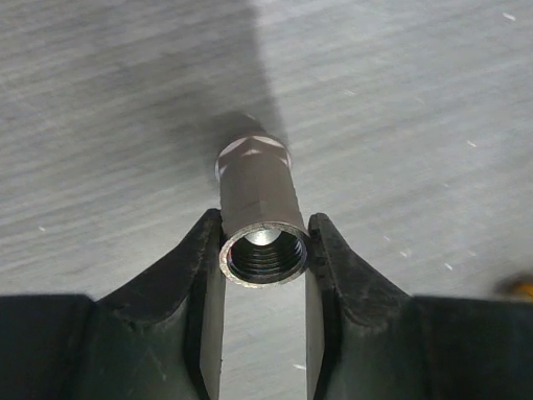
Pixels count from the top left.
the small silver fitting physical width: 22 mm
measured depth of the small silver fitting: 130 mm
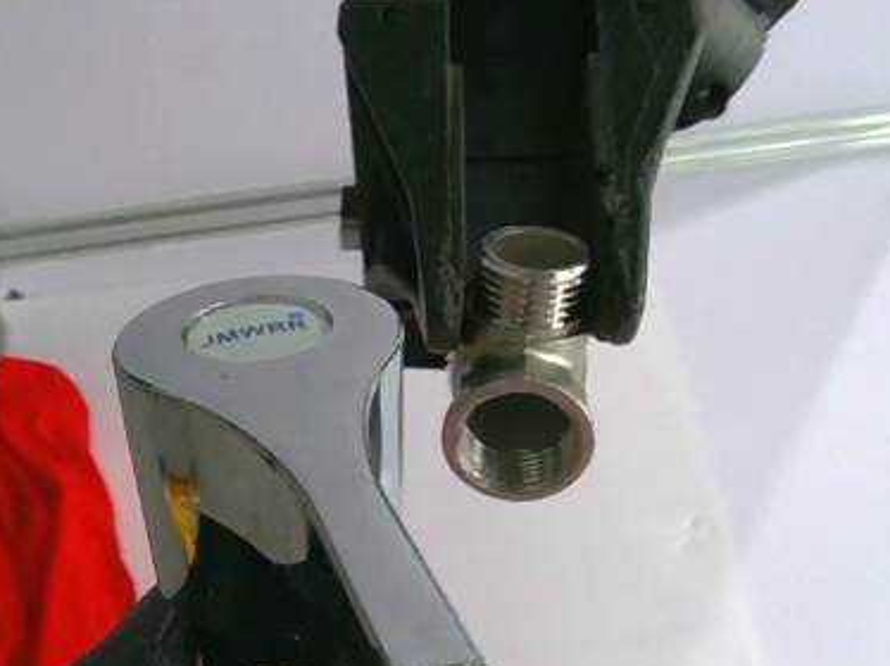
the threaded metal fitting seen at (519, 419) physical width: 23 mm
measured depth of the threaded metal fitting seen at (519, 419): 177 mm
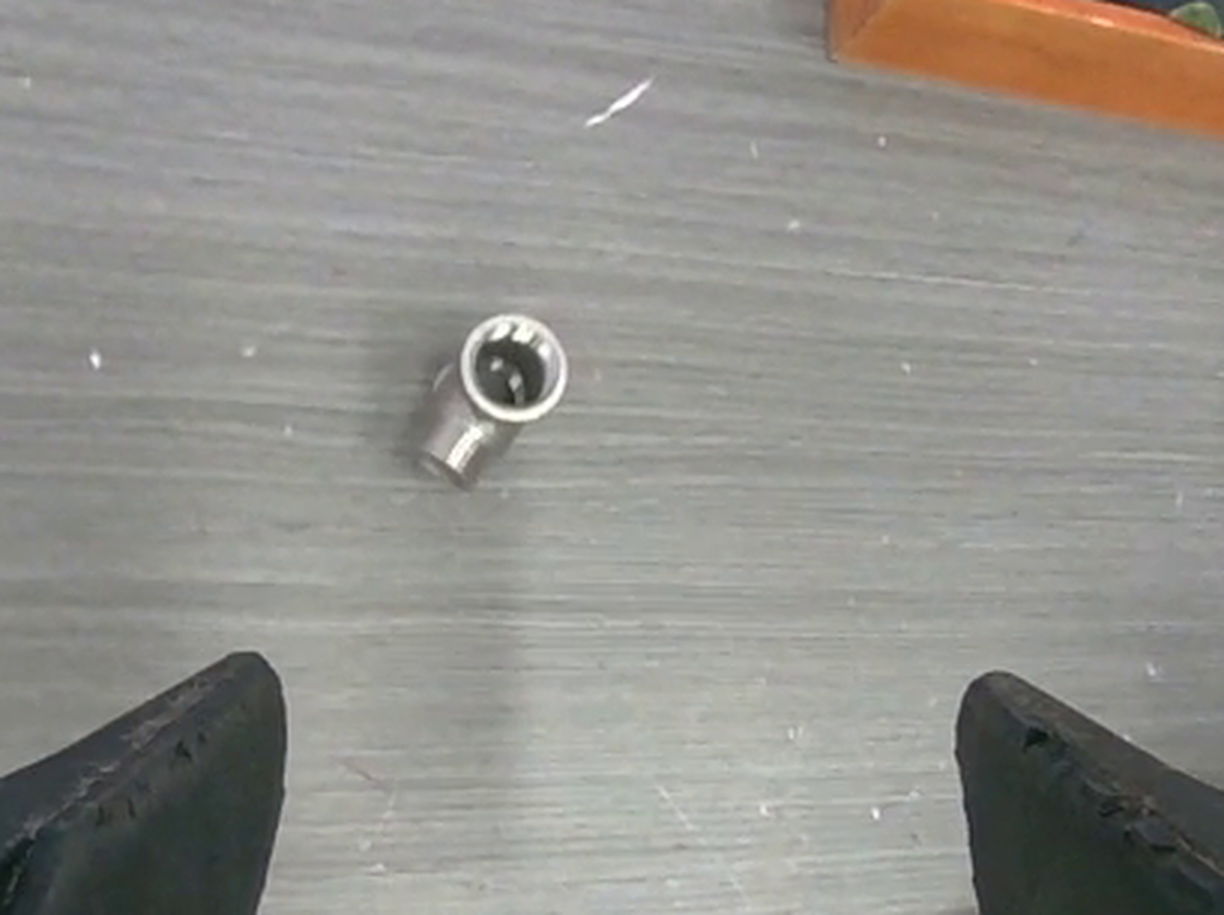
measured depth of the small silver fitting seen at (498, 387): 320 mm
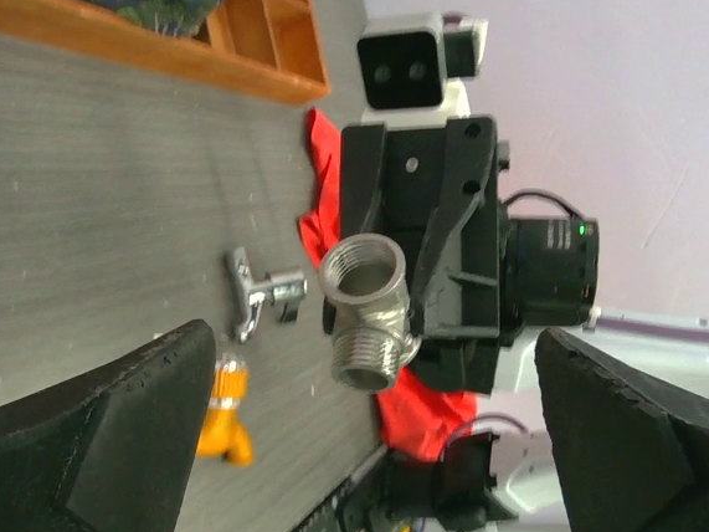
measured depth of the small silver fitting seen at (364, 262): 171 mm
